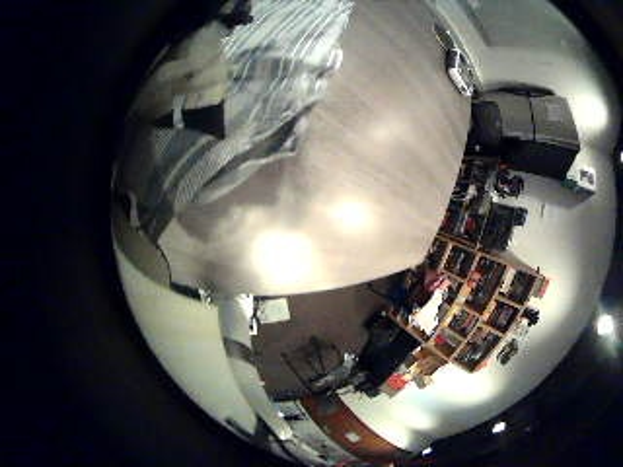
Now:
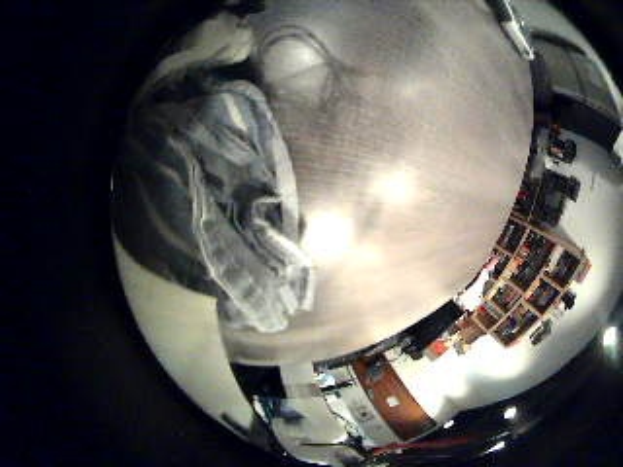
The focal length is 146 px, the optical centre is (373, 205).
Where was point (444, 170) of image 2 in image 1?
[389, 119]
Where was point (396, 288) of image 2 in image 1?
[357, 185]
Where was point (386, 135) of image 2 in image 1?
[367, 92]
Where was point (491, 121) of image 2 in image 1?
[420, 114]
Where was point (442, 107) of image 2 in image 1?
[390, 95]
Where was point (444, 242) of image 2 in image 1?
[390, 168]
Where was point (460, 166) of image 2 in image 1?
[398, 123]
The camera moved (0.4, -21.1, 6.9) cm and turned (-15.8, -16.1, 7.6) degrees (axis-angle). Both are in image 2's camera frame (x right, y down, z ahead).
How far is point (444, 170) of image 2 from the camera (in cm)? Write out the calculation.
Same point in image 1: (389, 119)
Lens distortion: too large to triangulate
Depth by eye ≈ 12.6 cm
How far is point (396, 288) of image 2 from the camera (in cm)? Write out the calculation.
Same point in image 1: (357, 185)
Lens distortion: too large to triangulate
Depth by eye ≈ 17.0 cm
